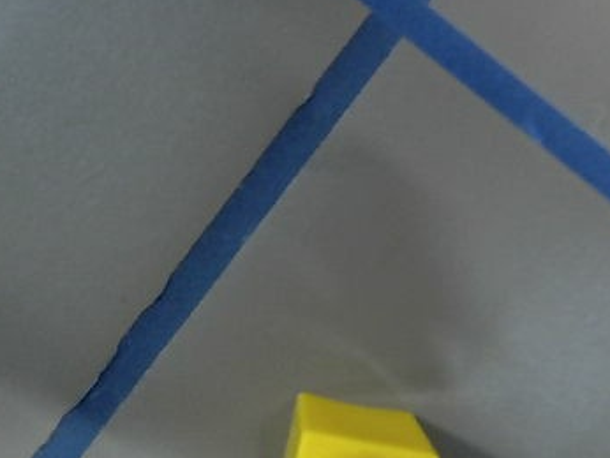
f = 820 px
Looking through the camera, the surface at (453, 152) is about 20.5 cm away.
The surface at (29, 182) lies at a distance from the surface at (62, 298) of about 3.0 cm.
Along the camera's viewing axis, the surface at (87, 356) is 20.4 cm out.
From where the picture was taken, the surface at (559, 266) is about 20.7 cm away.
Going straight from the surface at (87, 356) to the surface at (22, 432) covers 2.5 cm.
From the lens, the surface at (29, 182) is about 20.2 cm away.
